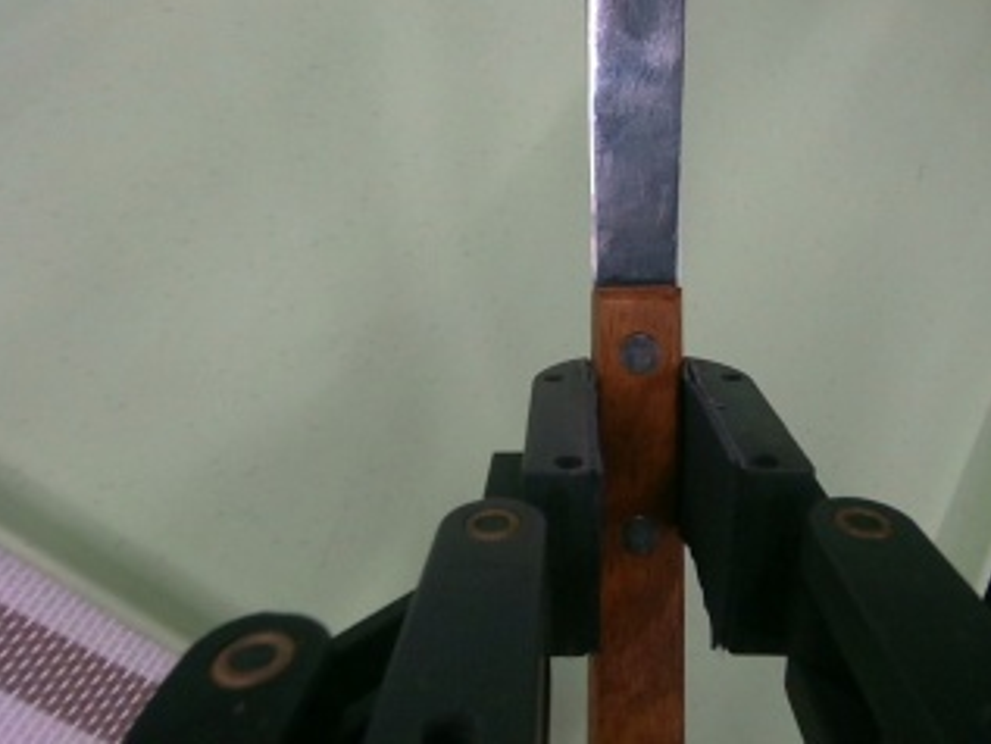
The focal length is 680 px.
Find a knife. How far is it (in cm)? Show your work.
Pixel: (642, 282)
Endpoints: (595, 368), (679, 368)
Apparent size = 679 - 595 = 84 px
Physical size: about 1.2 cm
Depth = focal length * physical size / apparent size = 680 * 1.2 / 84 = 9.7 cm
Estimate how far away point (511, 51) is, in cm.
17.5
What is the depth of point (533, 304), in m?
0.163
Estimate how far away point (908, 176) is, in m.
0.205
